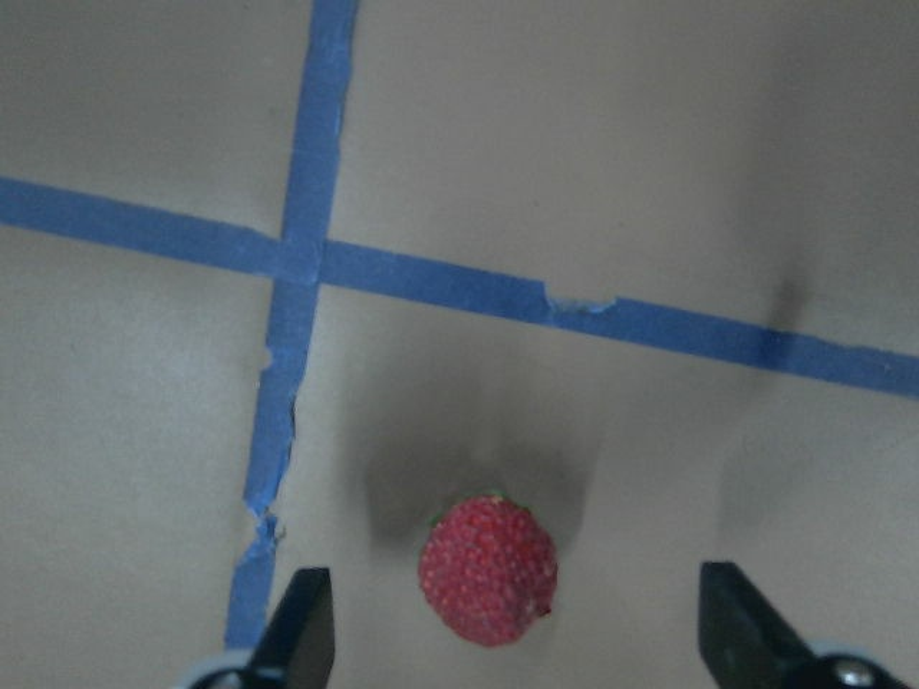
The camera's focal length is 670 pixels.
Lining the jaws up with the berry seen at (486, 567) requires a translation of 0.007 m left and 0.015 m up.
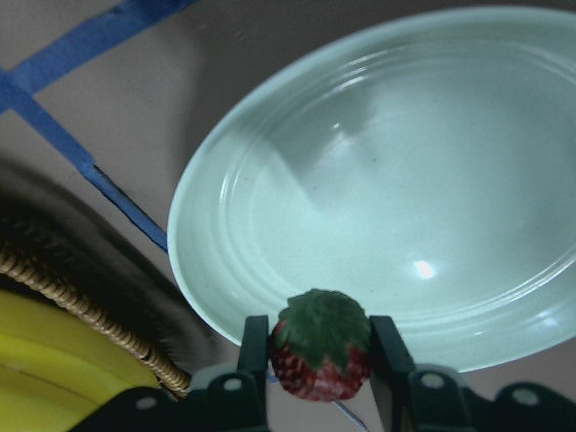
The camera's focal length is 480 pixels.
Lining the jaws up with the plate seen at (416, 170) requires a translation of 0.036 m right and 0.052 m up.
